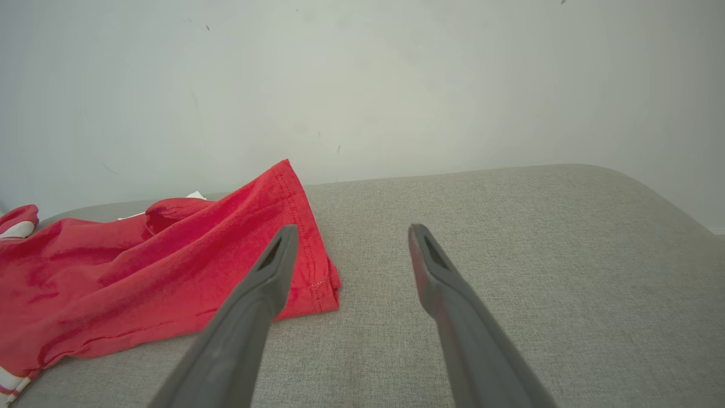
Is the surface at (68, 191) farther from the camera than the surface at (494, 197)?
Yes
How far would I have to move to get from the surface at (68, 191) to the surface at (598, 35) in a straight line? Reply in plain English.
The distance is about 1.184 m.
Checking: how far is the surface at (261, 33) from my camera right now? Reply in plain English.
About 0.465 m from the camera.
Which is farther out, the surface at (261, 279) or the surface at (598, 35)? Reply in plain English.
The more distant is the surface at (598, 35).
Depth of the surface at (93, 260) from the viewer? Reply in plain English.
Estimated at 0.289 m.
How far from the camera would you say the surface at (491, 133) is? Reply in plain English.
Somewhere near 0.515 m.
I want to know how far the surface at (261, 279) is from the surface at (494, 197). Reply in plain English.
~0.319 m
